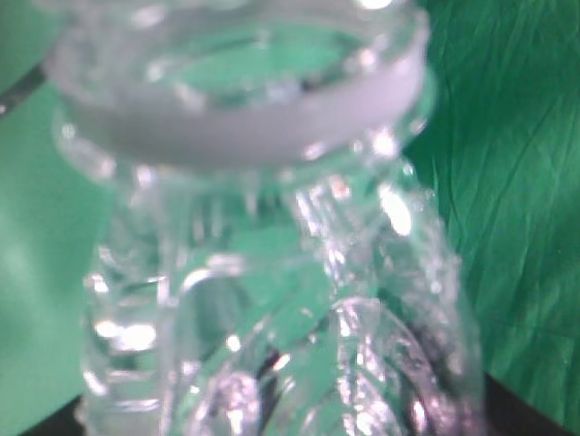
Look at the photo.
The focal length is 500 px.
* **the point at (489, 40) distance from lens (cm):** 44
* **range to the point at (494, 284) (cm):** 39
* **the point at (54, 212) observed depth (cm):** 18
